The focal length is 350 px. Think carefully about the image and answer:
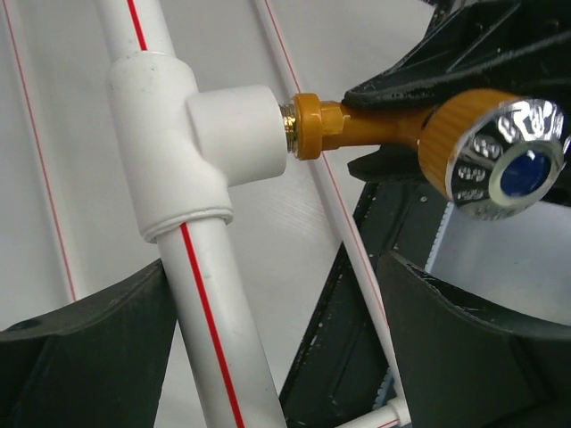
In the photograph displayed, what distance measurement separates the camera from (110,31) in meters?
0.144

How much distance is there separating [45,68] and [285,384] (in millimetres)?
608

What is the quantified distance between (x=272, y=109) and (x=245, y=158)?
2.2 cm

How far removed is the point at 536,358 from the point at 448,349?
0.107ft

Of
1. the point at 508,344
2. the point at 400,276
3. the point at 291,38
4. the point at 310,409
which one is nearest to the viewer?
the point at 508,344

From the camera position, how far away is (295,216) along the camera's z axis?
1.768 ft

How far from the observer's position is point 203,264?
0.124 m

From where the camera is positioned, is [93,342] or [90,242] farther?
[90,242]

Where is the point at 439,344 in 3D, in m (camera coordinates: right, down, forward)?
(0.040, 0.034, 0.091)

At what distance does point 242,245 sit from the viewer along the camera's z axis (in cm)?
52.2

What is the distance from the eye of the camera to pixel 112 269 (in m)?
0.497

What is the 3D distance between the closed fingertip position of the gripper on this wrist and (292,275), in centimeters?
38.0

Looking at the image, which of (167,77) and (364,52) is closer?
(167,77)

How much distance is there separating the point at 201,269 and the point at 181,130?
0.052 meters

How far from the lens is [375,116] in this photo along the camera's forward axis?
0.494 ft

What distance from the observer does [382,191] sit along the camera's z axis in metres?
0.562

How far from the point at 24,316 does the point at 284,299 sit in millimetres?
359

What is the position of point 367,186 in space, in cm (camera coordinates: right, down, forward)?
(12.6, -4.8, 56.2)

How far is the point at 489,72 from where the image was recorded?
0.132 m

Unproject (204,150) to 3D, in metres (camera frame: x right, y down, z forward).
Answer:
(-0.031, -0.025, 0.131)

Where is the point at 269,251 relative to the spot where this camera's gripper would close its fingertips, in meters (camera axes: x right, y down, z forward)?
(-0.026, 0.034, 0.376)

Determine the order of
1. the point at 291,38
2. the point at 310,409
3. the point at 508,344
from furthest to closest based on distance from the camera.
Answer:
the point at 291,38, the point at 310,409, the point at 508,344

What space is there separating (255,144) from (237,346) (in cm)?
7.5

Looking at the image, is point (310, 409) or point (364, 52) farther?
point (364, 52)

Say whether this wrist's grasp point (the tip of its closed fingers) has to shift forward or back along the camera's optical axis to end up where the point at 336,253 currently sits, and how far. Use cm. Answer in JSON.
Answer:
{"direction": "forward", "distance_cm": 38.7}

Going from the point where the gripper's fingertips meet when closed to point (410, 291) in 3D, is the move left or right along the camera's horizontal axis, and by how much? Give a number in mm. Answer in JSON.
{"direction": "right", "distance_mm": 41}

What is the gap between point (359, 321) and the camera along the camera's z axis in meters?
0.520
